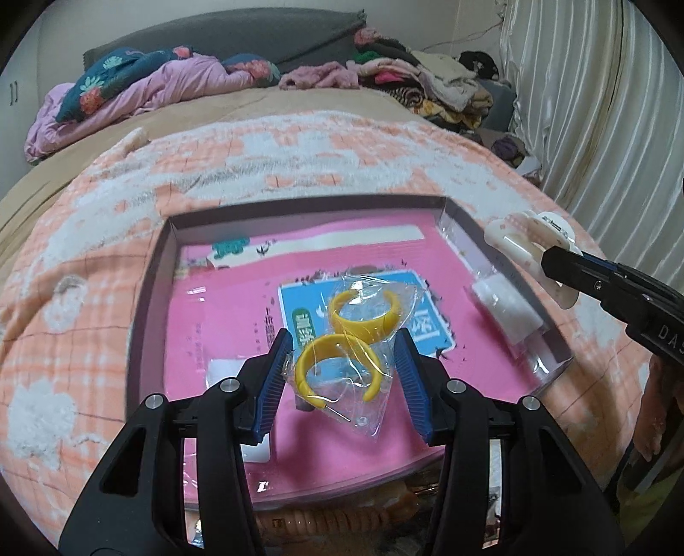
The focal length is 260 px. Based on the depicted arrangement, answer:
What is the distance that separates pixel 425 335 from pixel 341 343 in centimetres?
10.9

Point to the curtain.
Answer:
[599,128]

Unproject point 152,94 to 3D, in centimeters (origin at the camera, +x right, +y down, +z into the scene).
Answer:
(-90.5, -85.2, 79.5)

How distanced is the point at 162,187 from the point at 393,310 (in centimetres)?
35.6

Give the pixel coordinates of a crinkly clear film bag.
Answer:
(364,364)

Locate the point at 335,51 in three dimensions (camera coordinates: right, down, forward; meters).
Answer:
(-0.040, -1.578, 1.389)

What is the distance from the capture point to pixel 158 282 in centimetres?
16.8

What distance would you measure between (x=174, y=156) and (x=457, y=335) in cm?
52.0

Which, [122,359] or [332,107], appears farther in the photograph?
[332,107]

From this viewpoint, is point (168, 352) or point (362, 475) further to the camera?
point (168, 352)

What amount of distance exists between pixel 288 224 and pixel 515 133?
75.24 inches

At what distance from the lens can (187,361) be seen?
0.151m

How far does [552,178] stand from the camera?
3.771 ft

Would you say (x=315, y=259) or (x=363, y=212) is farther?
(x=363, y=212)

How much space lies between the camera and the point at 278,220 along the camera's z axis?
24.5 cm

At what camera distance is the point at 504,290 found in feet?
0.674

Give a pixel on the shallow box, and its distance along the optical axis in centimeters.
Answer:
(148, 308), 14.5 centimeters

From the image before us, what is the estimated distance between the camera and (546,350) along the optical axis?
16.9 cm

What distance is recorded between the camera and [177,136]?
1.581 feet

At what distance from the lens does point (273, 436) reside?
5.06 inches
